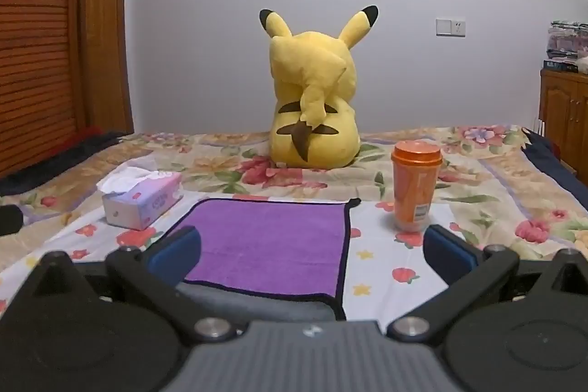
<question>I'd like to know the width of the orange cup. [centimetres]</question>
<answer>6.5 cm</answer>
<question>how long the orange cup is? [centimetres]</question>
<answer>14.4 cm</answer>
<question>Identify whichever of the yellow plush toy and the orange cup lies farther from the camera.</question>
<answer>the yellow plush toy</answer>
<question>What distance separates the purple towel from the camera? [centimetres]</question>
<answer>47.0 cm</answer>
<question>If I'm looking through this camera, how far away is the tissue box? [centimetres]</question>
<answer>50.3 cm</answer>
